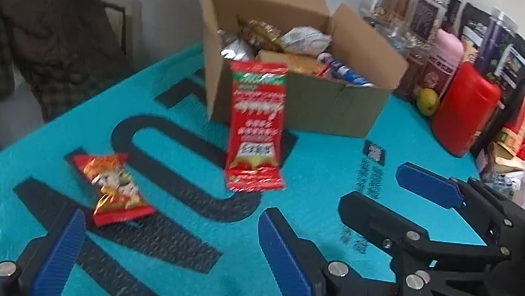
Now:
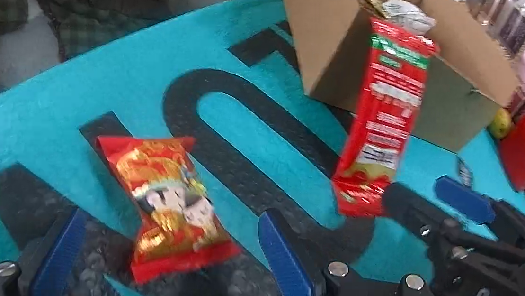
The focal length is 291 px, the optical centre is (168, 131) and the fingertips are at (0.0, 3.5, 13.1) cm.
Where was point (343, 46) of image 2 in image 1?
[221, 83]
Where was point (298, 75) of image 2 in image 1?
[205, 107]
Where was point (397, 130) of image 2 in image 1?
[267, 129]
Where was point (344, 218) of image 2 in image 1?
[233, 193]
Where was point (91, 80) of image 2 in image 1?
[67, 131]
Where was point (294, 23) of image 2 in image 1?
[206, 69]
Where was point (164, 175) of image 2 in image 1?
[107, 170]
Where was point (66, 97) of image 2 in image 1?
[54, 141]
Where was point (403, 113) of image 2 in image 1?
[269, 117]
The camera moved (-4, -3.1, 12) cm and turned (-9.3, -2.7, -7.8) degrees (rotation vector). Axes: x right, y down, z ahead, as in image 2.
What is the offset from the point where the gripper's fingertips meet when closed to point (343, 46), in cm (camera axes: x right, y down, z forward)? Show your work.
Same point in image 1: (221, 83)
Lens distortion: too large to triangulate
Depth by eye ≈ 16.7 cm
Right of the camera ≈ 11.9 cm
Down from the camera ≈ -5.8 cm
Offset = (right, down, depth) − fingertips = (11.9, -5.8, 16.7) − (0.0, 3.5, 13.1) = (11.9, -9.3, 3.6) cm
Between the fingers? no
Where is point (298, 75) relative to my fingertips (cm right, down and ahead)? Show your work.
Same point in image 1: (205, 107)
Lens distortion: too large to triangulate
Depth by eye ≈ 22.6 cm
Right of the camera ≈ 11.0 cm
Down from the camera ≈ -4.8 cm
Offset = (right, down, depth) − fingertips = (11.0, -4.8, 22.6) − (0.0, 3.5, 13.1) = (11.0, -8.3, 9.5) cm
Between the fingers? no
